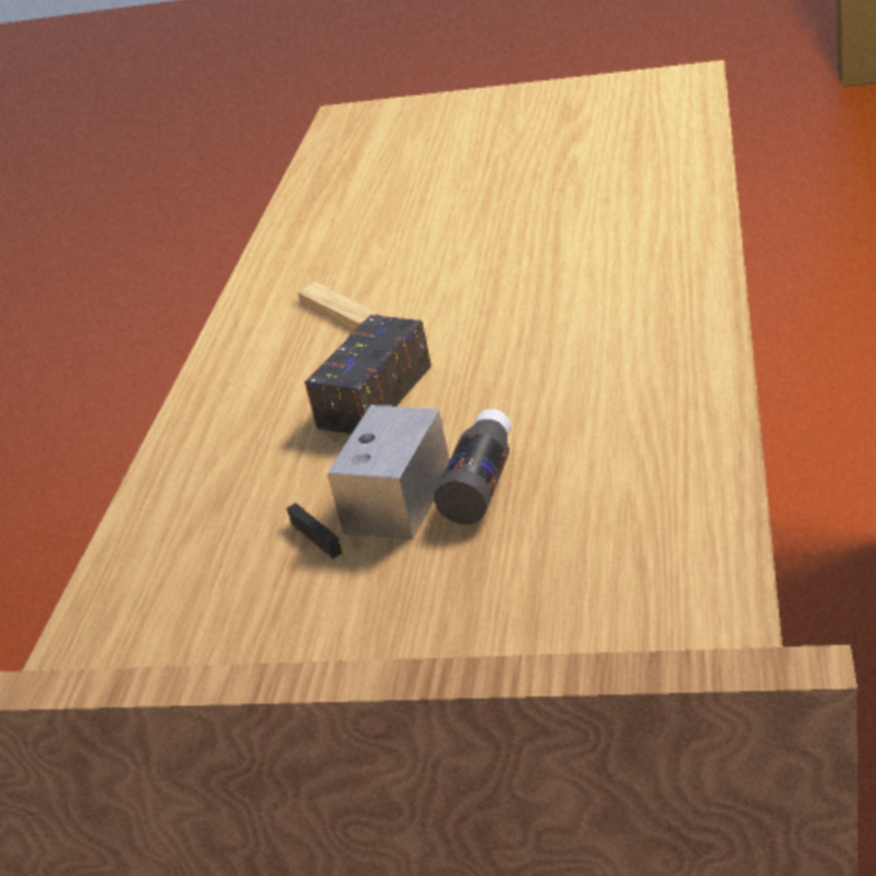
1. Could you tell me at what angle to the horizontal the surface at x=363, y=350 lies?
0°.
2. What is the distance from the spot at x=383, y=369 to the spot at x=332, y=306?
0.202 m.
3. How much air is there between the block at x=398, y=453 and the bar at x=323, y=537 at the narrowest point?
0.013 m.
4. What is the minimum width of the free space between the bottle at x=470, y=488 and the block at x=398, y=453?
0.010 m.
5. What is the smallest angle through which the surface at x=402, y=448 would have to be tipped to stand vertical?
89°.
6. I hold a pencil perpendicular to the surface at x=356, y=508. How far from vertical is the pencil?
90°.
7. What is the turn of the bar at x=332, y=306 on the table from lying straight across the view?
52°.
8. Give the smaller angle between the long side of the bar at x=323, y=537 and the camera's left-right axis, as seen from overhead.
54°.
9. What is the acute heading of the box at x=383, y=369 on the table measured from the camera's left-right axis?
62°.
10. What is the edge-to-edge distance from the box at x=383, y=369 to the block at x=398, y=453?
0.044 m.
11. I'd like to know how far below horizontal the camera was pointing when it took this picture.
34°.
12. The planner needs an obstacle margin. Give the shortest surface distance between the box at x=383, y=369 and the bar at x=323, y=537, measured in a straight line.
0.114 m.
